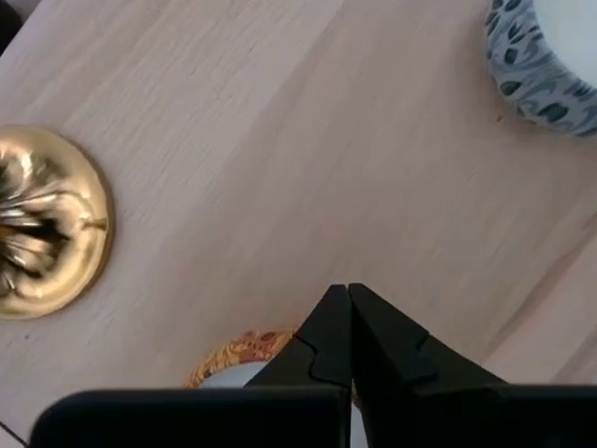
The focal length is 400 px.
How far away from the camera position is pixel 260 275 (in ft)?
0.443

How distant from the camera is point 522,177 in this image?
12.9cm

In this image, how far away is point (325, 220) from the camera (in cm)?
13.4

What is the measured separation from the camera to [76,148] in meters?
0.138

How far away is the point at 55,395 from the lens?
0.459 ft

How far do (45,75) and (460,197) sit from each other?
0.148m

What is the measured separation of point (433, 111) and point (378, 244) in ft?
0.155

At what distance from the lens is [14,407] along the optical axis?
141 mm

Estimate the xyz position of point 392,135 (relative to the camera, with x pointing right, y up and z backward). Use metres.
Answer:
(0.031, 0.029, -0.132)

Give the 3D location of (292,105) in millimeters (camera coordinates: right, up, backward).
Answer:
(-2, 40, -135)

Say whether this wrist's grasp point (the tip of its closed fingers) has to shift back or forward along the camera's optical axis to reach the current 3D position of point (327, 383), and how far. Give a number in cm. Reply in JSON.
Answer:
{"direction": "back", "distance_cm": 5.0}

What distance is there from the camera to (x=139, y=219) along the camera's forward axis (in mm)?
138

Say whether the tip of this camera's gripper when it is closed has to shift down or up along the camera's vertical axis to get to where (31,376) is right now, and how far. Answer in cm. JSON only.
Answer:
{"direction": "down", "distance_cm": 3.3}

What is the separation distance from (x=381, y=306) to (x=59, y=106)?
129 millimetres

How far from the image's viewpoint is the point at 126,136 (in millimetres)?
139

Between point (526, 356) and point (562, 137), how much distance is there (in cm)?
19.3

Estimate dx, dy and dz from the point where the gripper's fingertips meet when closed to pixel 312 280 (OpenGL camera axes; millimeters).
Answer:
(-7, 1, -25)

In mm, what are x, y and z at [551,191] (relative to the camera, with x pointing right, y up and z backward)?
(82, 11, -128)

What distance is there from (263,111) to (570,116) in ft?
0.295

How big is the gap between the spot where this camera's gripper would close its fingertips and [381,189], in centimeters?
4.2

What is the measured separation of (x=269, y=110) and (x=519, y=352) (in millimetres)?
240

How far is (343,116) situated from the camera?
134 mm
